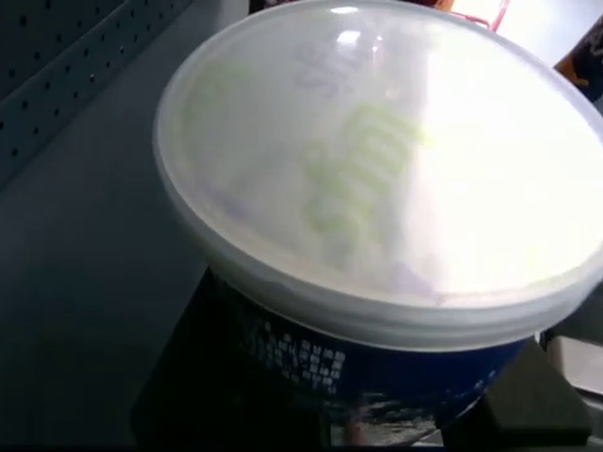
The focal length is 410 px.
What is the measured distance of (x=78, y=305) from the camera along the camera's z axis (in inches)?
9.69

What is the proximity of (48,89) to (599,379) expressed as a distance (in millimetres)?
524

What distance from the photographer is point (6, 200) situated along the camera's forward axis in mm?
285

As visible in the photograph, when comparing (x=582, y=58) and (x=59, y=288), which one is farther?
(x=582, y=58)

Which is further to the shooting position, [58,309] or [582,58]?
[582,58]

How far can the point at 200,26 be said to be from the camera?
466mm

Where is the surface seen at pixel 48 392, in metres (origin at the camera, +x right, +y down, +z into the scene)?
(-0.134, 0.088, 0.215)

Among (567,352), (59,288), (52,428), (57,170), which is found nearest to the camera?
(52,428)

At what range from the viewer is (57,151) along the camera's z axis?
320 mm

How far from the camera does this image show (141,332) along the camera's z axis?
0.792ft

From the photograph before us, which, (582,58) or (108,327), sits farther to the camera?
(582,58)

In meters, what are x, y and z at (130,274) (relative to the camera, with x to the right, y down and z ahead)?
(-0.110, 0.031, 0.263)

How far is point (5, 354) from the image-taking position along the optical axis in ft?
0.734

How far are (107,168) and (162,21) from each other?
0.219 metres

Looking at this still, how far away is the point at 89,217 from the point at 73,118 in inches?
4.43

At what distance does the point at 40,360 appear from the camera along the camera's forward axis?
0.736 ft

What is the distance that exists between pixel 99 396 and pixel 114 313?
1.90 inches

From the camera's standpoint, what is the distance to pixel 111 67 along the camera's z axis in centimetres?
38.2

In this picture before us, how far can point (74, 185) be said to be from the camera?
30.2cm

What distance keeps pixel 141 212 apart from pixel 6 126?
10.7 cm

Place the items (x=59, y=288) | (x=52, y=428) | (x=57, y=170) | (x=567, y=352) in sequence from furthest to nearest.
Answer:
(x=567, y=352) → (x=57, y=170) → (x=59, y=288) → (x=52, y=428)

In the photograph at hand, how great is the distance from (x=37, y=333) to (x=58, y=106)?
18.9cm

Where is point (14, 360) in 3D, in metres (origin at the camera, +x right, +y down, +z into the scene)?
(-0.156, 0.074, 0.222)
